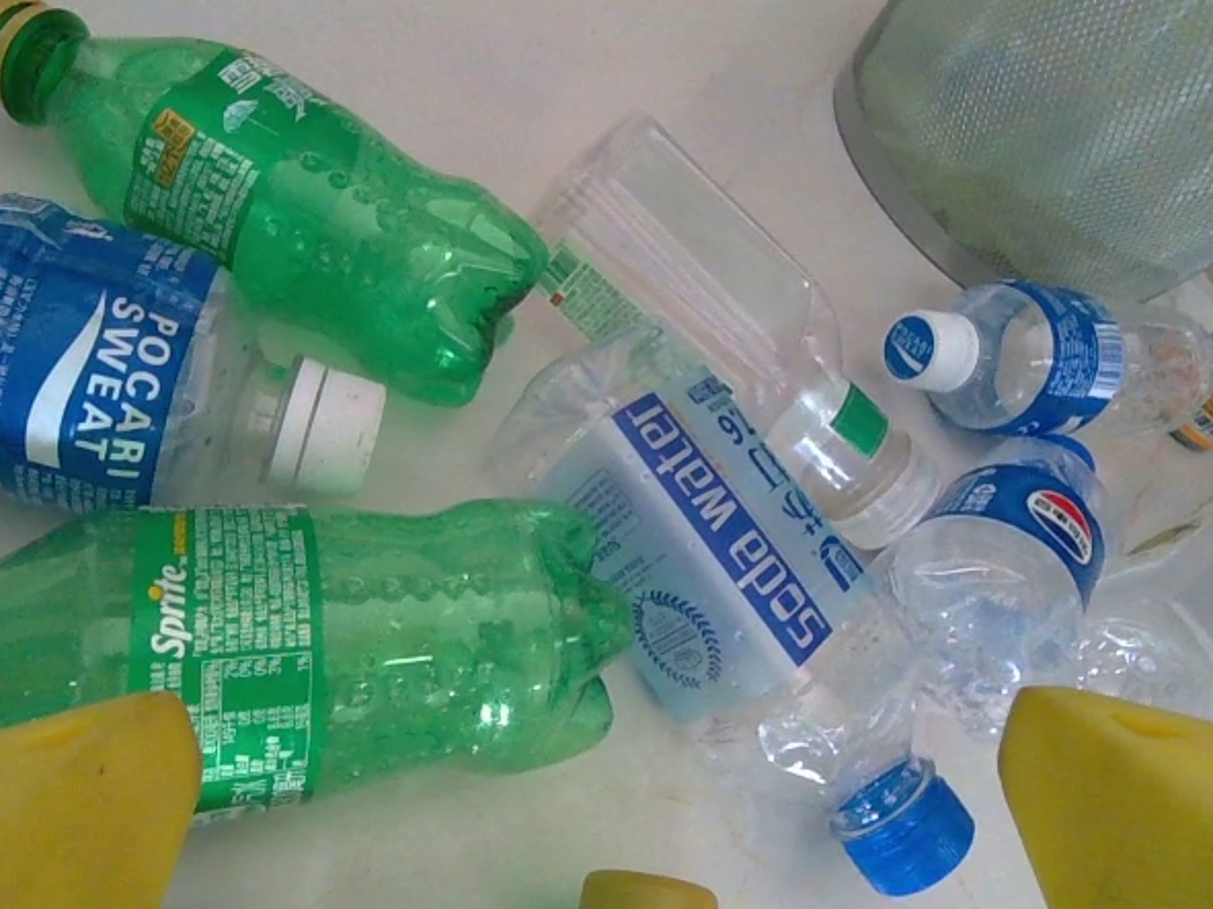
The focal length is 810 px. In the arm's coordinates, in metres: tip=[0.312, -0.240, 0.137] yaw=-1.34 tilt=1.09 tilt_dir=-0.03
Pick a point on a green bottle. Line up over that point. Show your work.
Green bottle: pixel (339, 649)
Going straight down, the gripper lands at: (371, 842)
Error right in the image ≈ -0.022 m
Error up in the image ≈ 0.026 m
Image right, in the arm's axes = (cos(yaw), sin(yaw)) = (cos(-1.34), sin(-1.34)) = (0.229, -0.973)
Image up, in the arm's axes = (-sin(yaw), cos(yaw)) = (0.973, 0.229)
Move = error right · image right + error up · image up = -0.022 · (0.229, -0.973) + 0.026 · (0.973, 0.229) = (0.020, 0.027) m
Target = tip + move = (0.312, -0.240) + (0.020, 0.027) = (0.332, -0.213) m
Distance to move = √(0.020² + 0.027²) = 0.034 m
Lined up before the move (within 0.02 m)? 0.034 ≥ 0.02, so no
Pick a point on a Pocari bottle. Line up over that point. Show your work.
Pocari bottle: pixel (101, 376)
Going straight down, the gripper lands at: (371, 842)
Error right in the image ≈ -0.074 m
Error up in the image ≈ 0.072 m
Image right, in the arm's axes = (cos(yaw), sin(yaw)) = (cos(-1.34), sin(-1.34)) = (0.229, -0.973)
Image up, in the arm's axes = (-sin(yaw), cos(yaw)) = (0.973, 0.229)
Move = error right · image right + error up · image up = -0.074 · (0.229, -0.973) + 0.072 · (0.973, 0.229) = (0.053, 0.088) m
Target = tip + move = (0.312, -0.240) + (0.053, 0.088) = (0.365, -0.152) m
Distance to move = √(0.053² + 0.088²) = 0.103 m
Lined up before the move (within 0.02 m)? 0.103 ≥ 0.02, so no
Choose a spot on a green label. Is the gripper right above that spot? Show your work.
Green label: pixel (224, 591)
Going straight down, the gripper lands at: (371, 842)
Error right in the image ≈ -0.043 m
Error up in the image ≈ 0.032 m
Image right, in the arm's axes = (cos(yaw), sin(yaw)) = (cos(-1.34), sin(-1.34)) = (0.229, -0.973)
Image up, in the arm's axes = (-sin(yaw), cos(yaw)) = (0.973, 0.229)
Move = error right · image right + error up · image up = -0.043 · (0.229, -0.973) + 0.032 · (0.973, 0.229) = (0.021, 0.049) m
Target = tip + move = (0.312, -0.240) + (0.021, 0.049) = (0.333, -0.191) m
Distance to move = √(0.021² + 0.049²) = 0.053 m
Lined up (within 0.02 m)? 0.053 ≥ 0.02, so no
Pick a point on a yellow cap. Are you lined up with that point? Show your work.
Yellow cap: pixel (616, 895)
Going straight down, the gripper lands at: (371, 842)
Error right in the image ≈ 0.044 m
Error up in the image ≈ -0.011 m
Image right, in the arm's axes = (cos(yaw), sin(yaw)) = (cos(-1.34), sin(-1.34)) = (0.229, -0.973)
Image up, in the arm's axes = (-sin(yaw), cos(yaw)) = (0.973, 0.229)
Move = error right · image right + error up · image up = 0.044 · (0.229, -0.973) + (-0.011) · (0.973, 0.229) = (-0.001, -0.045) m
Target = tip + move = (0.312, -0.240) + (-0.001, -0.045) = (0.311, -0.285) m
Distance to move = √((-0.001)² + (-0.045)²) = 0.045 m
Lined up (within 0.02 m)? 0.045 ≥ 0.02, so no
